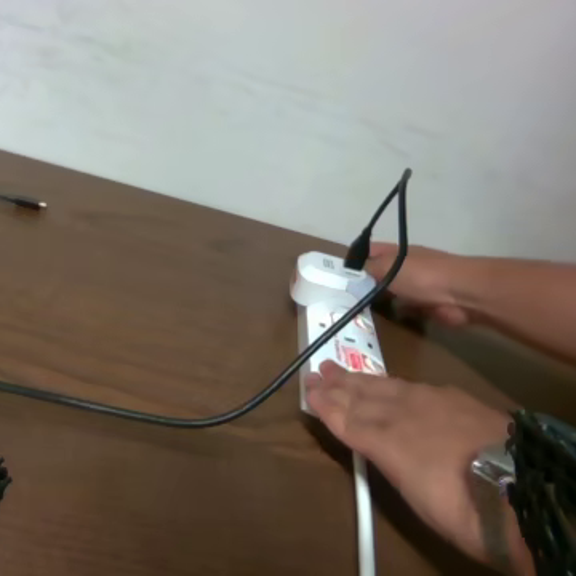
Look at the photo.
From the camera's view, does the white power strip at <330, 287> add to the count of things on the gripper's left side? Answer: no
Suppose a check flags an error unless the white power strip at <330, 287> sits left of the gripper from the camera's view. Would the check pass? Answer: no
